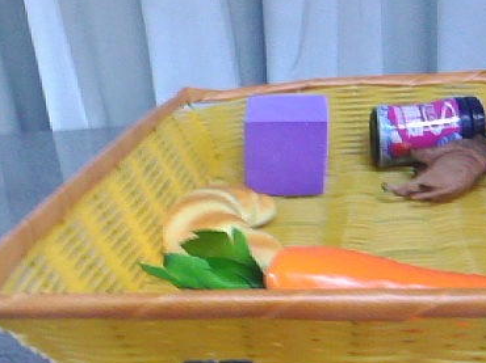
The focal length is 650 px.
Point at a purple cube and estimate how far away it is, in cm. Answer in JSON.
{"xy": [287, 125], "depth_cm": 45.3}
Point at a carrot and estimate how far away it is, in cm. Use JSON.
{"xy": [297, 266], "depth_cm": 29.6}
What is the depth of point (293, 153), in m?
0.46
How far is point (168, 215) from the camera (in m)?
0.38
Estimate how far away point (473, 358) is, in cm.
22.6
